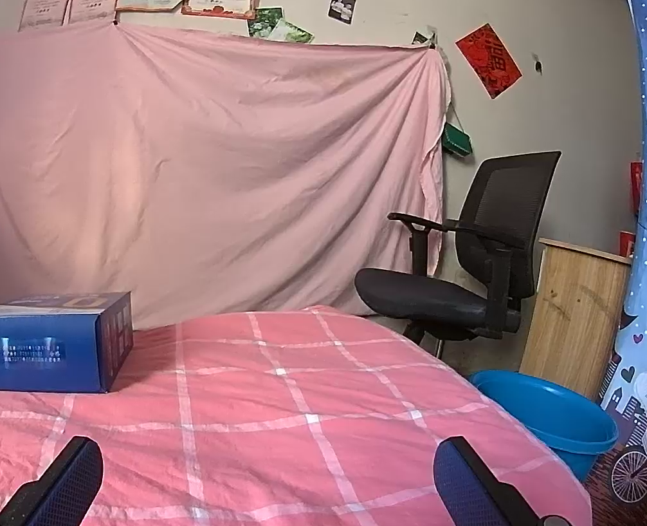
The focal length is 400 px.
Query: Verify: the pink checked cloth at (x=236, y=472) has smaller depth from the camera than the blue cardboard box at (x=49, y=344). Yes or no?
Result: Yes.
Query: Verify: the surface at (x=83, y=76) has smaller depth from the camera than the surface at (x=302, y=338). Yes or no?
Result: No.
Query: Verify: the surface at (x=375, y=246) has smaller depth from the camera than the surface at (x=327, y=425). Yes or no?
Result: No.
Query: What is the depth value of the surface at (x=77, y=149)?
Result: 1148 millimeters.
